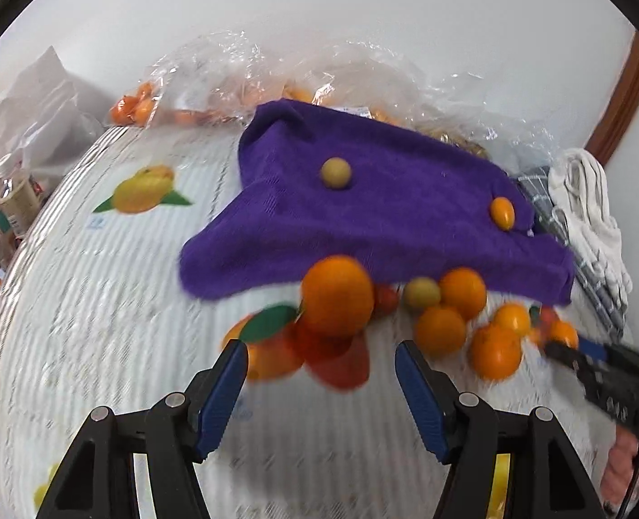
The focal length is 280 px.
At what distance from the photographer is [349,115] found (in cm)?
29.4

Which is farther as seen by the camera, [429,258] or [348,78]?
[348,78]

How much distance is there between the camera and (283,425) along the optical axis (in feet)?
0.38

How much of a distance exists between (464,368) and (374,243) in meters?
0.10

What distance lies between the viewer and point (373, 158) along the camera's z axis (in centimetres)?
29.7

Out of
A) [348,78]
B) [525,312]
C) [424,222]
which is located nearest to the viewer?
[525,312]

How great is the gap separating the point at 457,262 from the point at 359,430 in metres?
0.13

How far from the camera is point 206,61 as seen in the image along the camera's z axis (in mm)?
243

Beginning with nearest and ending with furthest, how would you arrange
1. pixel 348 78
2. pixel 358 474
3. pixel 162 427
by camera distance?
1. pixel 162 427
2. pixel 358 474
3. pixel 348 78

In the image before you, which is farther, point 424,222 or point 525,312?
point 424,222

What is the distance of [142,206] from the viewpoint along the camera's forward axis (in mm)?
181

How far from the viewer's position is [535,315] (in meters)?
0.21

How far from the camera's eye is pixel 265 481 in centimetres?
9.5

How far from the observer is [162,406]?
0.212 ft

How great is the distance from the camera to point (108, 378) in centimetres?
10.3

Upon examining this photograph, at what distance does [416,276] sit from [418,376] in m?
0.10

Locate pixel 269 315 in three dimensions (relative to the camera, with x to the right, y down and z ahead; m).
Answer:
(-0.028, 0.031, 0.153)

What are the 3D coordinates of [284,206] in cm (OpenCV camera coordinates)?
(-2.1, -3.2, 16.3)

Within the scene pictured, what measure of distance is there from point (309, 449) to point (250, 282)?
98 millimetres

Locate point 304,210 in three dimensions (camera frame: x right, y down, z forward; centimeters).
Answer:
(-1.0, -3.3, 18.4)

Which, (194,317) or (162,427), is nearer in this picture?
(162,427)

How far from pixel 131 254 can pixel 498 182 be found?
43.9cm

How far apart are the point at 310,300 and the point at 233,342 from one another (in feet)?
0.15
